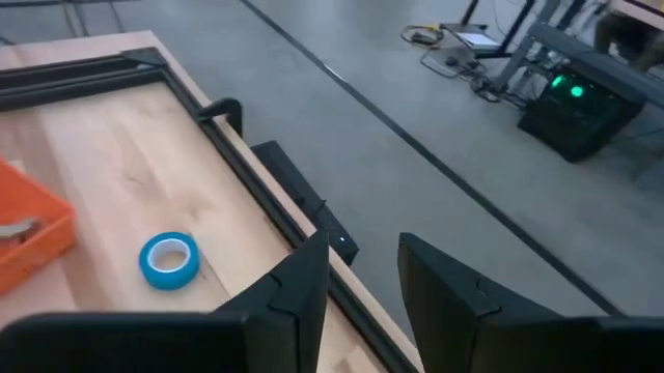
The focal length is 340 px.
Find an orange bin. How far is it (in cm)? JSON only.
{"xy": [28, 201], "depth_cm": 38.5}
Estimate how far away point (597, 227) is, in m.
1.897
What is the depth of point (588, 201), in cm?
204.0
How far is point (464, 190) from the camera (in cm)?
189.3
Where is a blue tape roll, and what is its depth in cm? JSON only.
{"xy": [167, 242], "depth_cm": 38.3}
